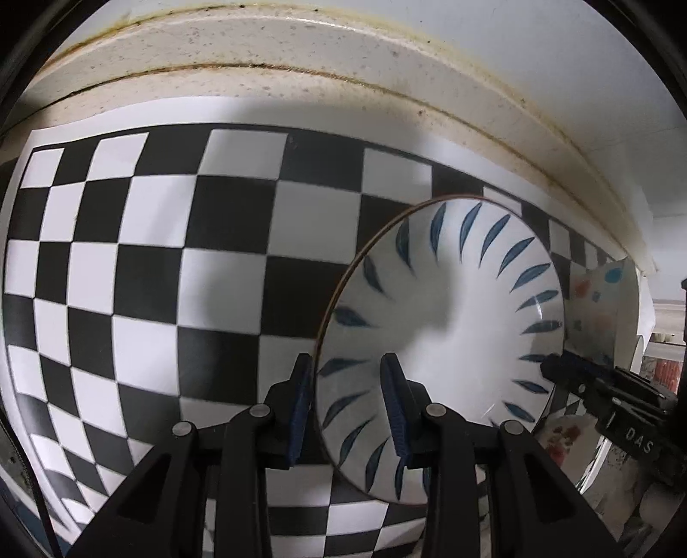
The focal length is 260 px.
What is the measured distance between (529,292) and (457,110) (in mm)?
143

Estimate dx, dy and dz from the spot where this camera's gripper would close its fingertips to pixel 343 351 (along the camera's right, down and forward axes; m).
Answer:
(-0.001, -0.006, -0.011)

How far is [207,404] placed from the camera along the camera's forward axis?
0.115m

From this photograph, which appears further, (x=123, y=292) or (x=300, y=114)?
(x=300, y=114)

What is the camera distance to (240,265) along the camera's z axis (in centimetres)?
12.1

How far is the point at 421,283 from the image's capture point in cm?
14.2

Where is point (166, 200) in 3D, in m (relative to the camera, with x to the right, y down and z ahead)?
(-0.095, -0.048, 0.109)

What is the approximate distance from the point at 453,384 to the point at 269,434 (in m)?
0.128

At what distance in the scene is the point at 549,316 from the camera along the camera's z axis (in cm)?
15.4

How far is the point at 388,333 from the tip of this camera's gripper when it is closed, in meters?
0.027

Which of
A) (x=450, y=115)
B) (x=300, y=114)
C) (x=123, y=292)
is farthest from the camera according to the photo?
(x=450, y=115)

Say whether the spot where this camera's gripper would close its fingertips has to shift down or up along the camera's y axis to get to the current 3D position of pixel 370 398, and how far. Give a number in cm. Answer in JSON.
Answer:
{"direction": "down", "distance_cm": 2.2}

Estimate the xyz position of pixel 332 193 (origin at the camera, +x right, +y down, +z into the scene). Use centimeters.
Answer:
(-0.7, -5.1, 13.2)

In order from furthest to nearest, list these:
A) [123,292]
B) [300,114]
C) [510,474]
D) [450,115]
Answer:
[450,115], [300,114], [123,292], [510,474]

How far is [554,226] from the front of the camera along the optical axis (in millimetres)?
186

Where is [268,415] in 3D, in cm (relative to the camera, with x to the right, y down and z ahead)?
(-2.4, 3.9, 7.2)

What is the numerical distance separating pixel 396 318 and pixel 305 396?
0.069 m

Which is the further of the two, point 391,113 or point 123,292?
point 391,113

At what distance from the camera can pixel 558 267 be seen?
0.187 metres

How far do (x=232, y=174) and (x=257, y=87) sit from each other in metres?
0.065

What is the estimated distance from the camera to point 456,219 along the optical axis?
13.4cm

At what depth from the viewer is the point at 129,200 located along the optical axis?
0.102 m

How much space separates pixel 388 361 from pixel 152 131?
7.27 inches

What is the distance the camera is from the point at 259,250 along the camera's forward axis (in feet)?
0.404

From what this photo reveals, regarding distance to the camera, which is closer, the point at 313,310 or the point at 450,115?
the point at 313,310

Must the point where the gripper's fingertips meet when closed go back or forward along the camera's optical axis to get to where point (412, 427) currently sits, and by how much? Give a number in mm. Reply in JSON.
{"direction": "back", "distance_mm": 61}

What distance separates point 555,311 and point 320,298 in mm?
175
